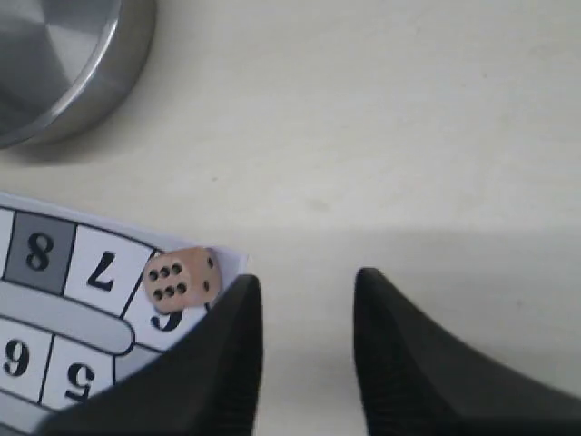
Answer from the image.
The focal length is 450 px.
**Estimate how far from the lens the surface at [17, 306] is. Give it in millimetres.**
280 mm

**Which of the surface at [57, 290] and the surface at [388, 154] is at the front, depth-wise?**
the surface at [388, 154]

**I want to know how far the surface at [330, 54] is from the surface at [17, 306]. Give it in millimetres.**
241 mm

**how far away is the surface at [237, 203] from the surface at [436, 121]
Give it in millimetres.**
110 mm

